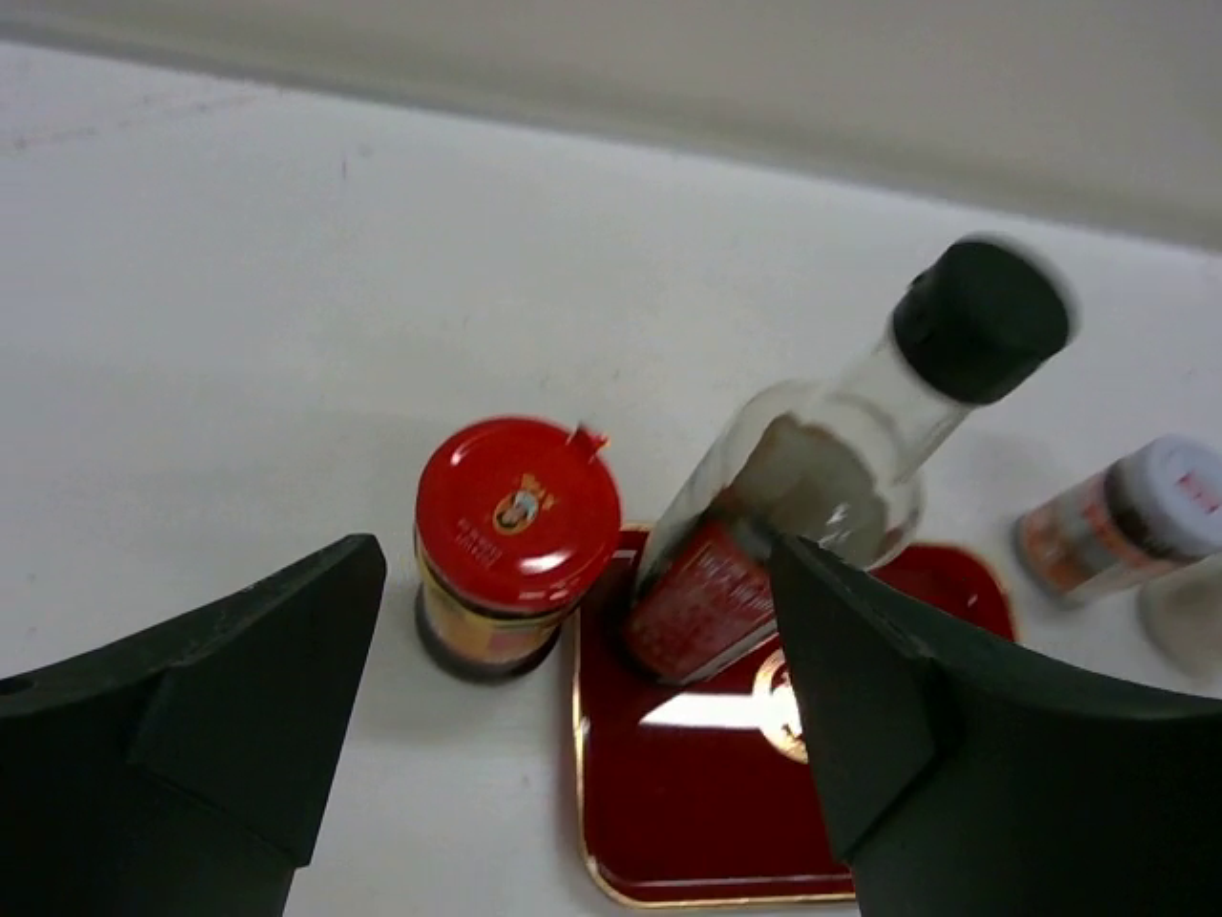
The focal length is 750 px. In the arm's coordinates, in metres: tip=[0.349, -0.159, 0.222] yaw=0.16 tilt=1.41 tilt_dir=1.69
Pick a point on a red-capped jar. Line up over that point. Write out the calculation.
Red-capped jar: at (516, 497)
Where the gripper would land: (473, 739)
Error right in the image ≈ -0.003 m
Error up in the image ≈ 0.049 m
Image right, in the arm's axes = (cos(yaw), sin(yaw)) = (cos(0.16), sin(0.16)) = (0.987, 0.159)
Image up, in the arm's axes = (-sin(yaw), cos(yaw)) = (-0.159, 0.987)
Move = error right × image right + error up × image up = -0.003 × (0.987, 0.159) + 0.049 × (-0.159, 0.987) = (-0.011, 0.048) m
Goal = tip + move = (0.349, -0.159) + (-0.011, 0.048) = (0.338, -0.111) m
Distance to move = √((-0.011)² + 0.048²) = 0.049 m
Lined up before moving (within 0.02 m)? 0.049 ≥ 0.02, so no
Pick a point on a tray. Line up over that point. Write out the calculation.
Tray: at (697, 803)
Where the gripper would land: (473, 739)
Error right in the image ≈ 0.101 m
Error up in the image ≈ -0.024 m
Image right, in the arm's axes = (cos(yaw), sin(yaw)) = (cos(0.16), sin(0.16)) = (0.987, 0.159)
Image up, in the arm's axes = (-sin(yaw), cos(yaw)) = (-0.159, 0.987)
Move = error right × image right + error up × image up = 0.101 × (0.987, 0.159) + (-0.024) × (-0.159, 0.987) = (0.104, -0.008) m
Goal = tip + move = (0.349, -0.159) + (0.104, -0.008) = (0.453, -0.167) m
Distance to move = √(0.104² + (-0.008)²) = 0.104 m
Lined up before moving (within 0.02 m)? 0.104 ≥ 0.02, so no
